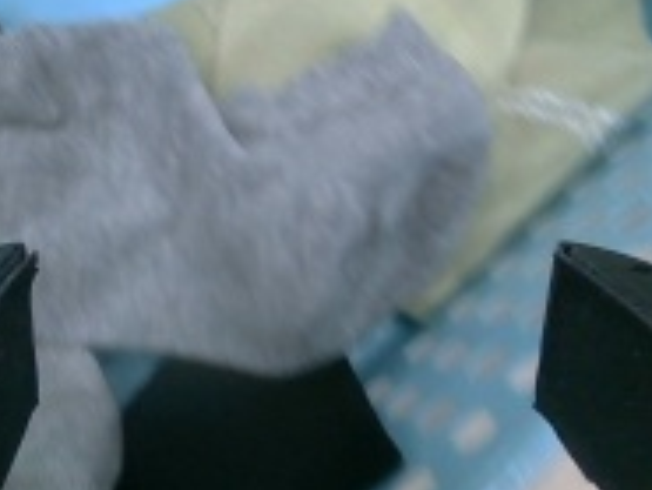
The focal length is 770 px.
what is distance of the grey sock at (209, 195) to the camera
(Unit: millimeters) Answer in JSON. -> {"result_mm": 175}
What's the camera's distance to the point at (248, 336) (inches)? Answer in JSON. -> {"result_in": 7.1}
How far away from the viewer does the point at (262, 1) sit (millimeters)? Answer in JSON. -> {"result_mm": 199}
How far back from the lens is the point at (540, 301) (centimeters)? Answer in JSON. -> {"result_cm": 16.6}
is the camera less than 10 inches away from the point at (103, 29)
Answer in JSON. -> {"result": true}
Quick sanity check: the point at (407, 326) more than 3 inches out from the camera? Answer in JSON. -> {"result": true}
